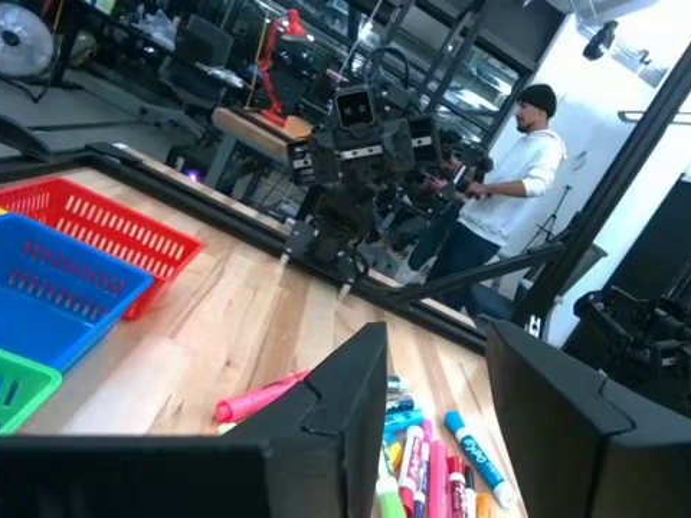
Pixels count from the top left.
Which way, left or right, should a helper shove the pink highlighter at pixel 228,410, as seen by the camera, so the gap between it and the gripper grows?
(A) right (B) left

(B) left

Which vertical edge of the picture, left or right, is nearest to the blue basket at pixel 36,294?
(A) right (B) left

(B) left

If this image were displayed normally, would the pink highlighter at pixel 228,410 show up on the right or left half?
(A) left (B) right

(A) left

